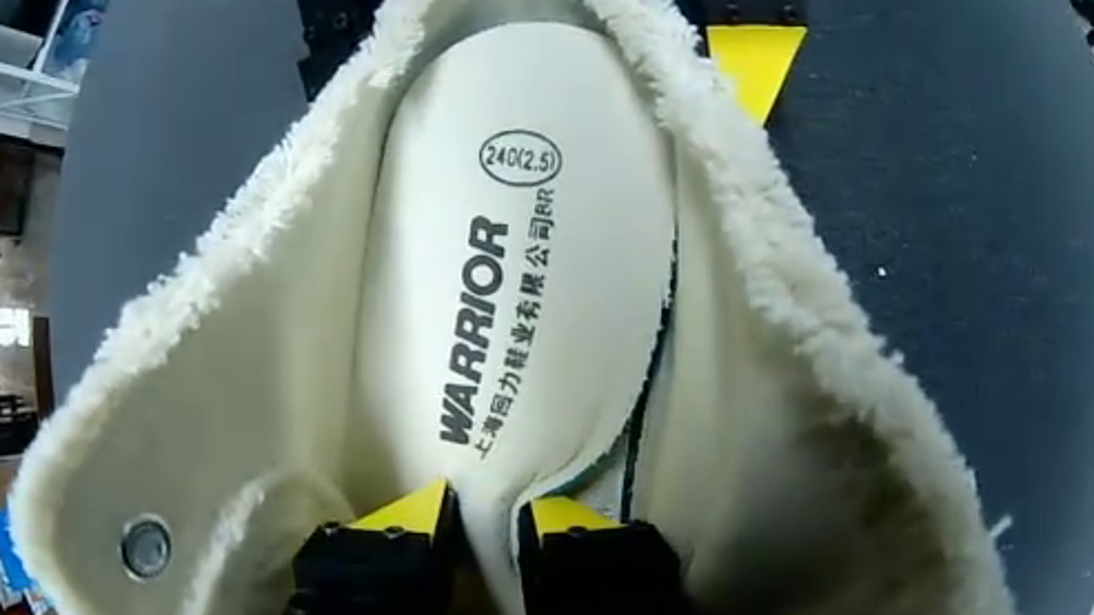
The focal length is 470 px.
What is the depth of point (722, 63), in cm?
6.9
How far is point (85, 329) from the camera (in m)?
0.23
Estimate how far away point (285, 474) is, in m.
0.08
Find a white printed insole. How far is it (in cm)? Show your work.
Position in the image: (524, 207)
Opposite edges: (360, 308), (650, 352)
Size in pixels = √((650 − 360)² + (352 − 308)²) = 293 px
Real size ≈ 6.2 cm
Distance = focal length × real size / size in pixels = 470 × 6.2 / 293 = 9.9 cm
